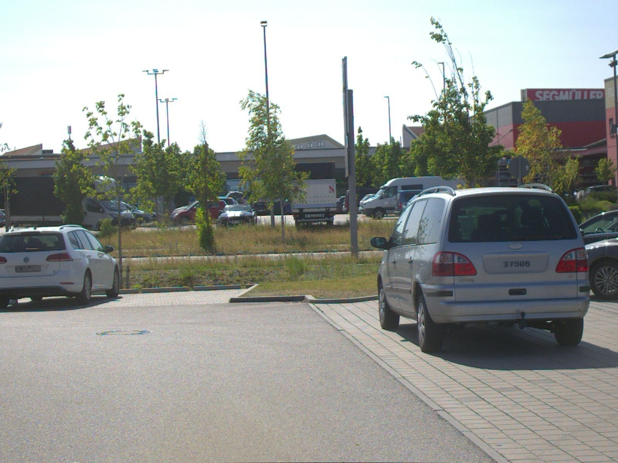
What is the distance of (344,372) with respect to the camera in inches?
494

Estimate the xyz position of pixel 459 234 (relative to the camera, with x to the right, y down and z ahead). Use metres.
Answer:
(1.54, 0.03, 13.54)

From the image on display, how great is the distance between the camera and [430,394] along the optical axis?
11103 mm

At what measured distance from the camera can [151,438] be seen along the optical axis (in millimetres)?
8952

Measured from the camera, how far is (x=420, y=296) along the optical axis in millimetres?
14638

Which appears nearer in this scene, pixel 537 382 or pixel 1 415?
pixel 1 415

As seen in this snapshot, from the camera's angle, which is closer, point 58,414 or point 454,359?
point 58,414

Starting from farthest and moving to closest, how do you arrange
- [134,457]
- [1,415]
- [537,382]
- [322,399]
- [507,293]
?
[507,293], [537,382], [322,399], [1,415], [134,457]

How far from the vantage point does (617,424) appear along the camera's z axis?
9407 mm

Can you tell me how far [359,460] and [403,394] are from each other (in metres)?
2.96

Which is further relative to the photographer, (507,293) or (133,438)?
(507,293)

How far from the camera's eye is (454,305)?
13.4m

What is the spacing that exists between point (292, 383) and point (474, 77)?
2202 centimetres

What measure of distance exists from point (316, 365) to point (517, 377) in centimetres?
212

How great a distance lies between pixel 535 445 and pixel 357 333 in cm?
813

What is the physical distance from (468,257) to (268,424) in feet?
14.7

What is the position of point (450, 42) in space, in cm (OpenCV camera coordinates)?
(351, -463, 3263)

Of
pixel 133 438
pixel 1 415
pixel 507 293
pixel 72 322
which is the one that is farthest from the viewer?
pixel 72 322

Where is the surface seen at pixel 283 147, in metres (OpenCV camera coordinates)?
(-1.18, -3.86, 61.51)

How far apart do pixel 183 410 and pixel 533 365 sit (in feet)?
13.6

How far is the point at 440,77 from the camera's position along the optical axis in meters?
32.6

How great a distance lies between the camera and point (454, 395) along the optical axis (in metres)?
11.1

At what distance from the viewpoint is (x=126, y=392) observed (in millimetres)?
11126
